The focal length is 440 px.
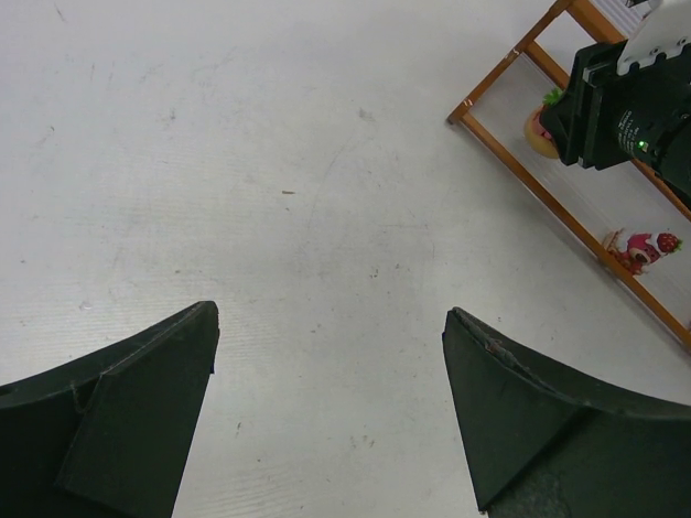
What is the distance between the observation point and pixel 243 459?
0.332 m

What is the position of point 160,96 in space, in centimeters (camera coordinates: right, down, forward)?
(-16.9, -14.8, 39.4)

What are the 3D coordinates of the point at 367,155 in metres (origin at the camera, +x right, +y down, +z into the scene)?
(0.023, -0.106, 0.448)

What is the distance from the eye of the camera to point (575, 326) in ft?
1.549

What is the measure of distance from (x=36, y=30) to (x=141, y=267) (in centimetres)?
23.2

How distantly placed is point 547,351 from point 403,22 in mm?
410

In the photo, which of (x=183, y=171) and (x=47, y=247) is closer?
(x=47, y=247)

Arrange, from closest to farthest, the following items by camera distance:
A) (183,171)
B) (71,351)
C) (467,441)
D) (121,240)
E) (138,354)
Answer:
(138,354), (467,441), (71,351), (121,240), (183,171)

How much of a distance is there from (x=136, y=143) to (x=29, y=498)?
14.41 inches

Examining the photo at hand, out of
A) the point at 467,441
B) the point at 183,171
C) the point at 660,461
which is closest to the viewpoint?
the point at 660,461

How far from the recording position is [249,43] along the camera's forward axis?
1.446 feet

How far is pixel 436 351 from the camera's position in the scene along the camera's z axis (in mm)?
411

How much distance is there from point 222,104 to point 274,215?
121 mm

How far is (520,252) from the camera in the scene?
47.6cm

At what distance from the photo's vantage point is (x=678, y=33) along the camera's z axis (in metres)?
0.281

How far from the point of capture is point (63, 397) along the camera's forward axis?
6.9 centimetres

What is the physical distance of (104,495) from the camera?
7.9 cm

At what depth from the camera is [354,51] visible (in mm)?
481

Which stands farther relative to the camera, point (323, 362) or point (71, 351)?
point (323, 362)

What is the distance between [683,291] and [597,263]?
0.437 feet

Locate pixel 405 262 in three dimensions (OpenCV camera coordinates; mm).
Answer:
(58, 4, 427)

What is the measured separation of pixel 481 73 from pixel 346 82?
0.183 m

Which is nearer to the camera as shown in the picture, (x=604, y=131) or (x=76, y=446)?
(x=76, y=446)
